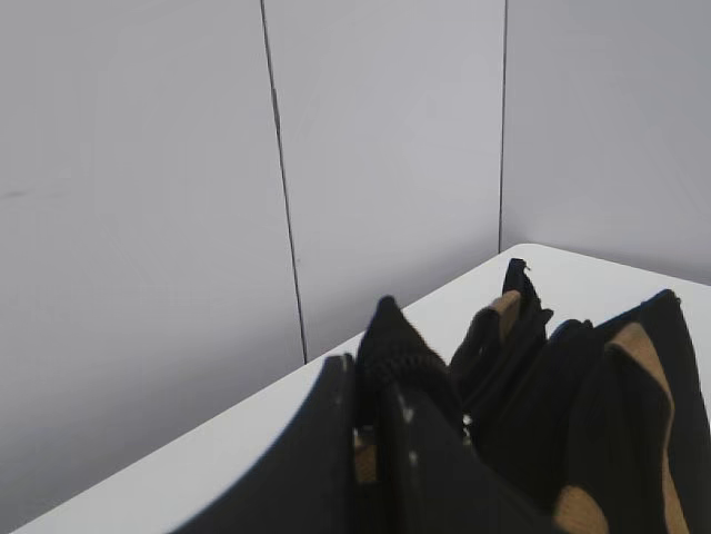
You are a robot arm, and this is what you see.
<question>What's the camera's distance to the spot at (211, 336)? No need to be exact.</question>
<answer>The depth is 54 cm.</answer>
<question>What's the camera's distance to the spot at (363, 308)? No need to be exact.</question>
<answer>The depth is 68 cm.</answer>
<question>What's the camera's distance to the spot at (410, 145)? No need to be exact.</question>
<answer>The depth is 67 cm.</answer>
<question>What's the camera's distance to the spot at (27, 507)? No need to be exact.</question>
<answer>The depth is 45 cm.</answer>
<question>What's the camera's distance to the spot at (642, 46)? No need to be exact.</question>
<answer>The depth is 63 cm.</answer>
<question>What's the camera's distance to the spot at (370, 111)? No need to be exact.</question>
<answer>The depth is 62 cm.</answer>
